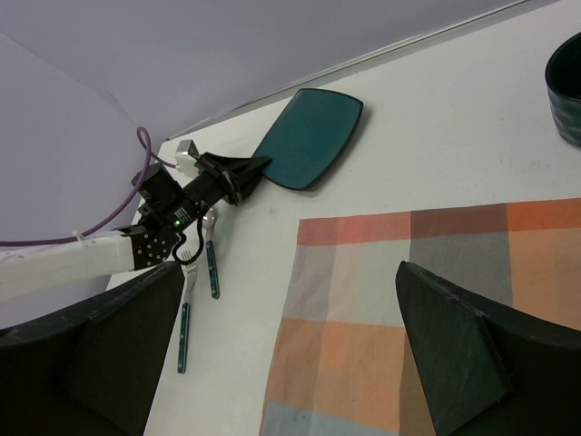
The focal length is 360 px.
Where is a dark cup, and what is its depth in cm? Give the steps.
Position in the image: (564, 67)
Endpoints: (562, 44), (562, 136)
Size in pixels = 136 - 44 = 92 px
Physical size: about 8.8 cm
Distance = focal length * physical size / size in pixels = 360 * 8.8 / 92 = 34.4 cm
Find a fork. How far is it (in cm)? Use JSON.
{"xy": [191, 268], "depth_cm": 66.6}
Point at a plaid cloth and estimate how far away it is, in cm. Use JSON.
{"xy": [343, 377], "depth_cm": 40.4}
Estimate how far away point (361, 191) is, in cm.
50.5
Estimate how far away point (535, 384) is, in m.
0.063
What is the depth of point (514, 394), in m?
0.069
